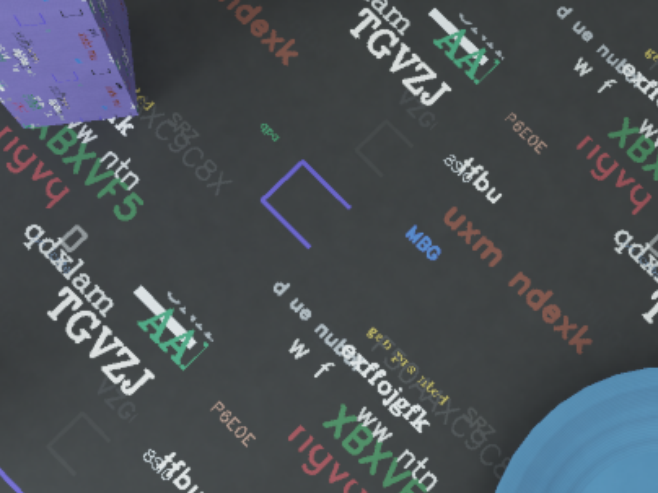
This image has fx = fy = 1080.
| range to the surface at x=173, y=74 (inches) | 26 |
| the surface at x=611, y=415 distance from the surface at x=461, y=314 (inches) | 4 |
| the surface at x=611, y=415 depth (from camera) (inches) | 25 |
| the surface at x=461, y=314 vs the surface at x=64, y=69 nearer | surface at x=64, y=69 |
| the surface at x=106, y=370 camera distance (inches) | 25 |
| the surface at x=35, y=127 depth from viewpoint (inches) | 26 |
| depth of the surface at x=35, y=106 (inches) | 24 |
